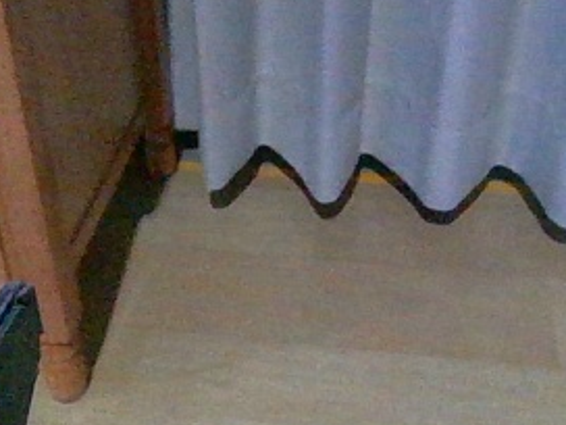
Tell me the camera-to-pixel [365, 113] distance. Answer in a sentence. The distance between the lens and pixel [365, 113] is 36.8 inches.
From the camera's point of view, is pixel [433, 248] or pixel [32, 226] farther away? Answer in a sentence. Looking at pixel [32, 226] and pixel [433, 248], the one further back is pixel [433, 248].
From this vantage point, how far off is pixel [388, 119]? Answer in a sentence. From the viewpoint of this photo, pixel [388, 119] is 36.7 inches away.
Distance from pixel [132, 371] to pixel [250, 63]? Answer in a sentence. Pixel [250, 63] and pixel [132, 371] are 13.6 inches apart.
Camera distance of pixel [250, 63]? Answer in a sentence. The distance from the camera to pixel [250, 63] is 35.5 inches.
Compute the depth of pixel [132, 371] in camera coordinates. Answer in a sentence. The camera is separated from pixel [132, 371] by 31.3 inches.
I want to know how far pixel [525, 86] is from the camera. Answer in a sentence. Looking through the camera, pixel [525, 86] is about 34.3 inches away.
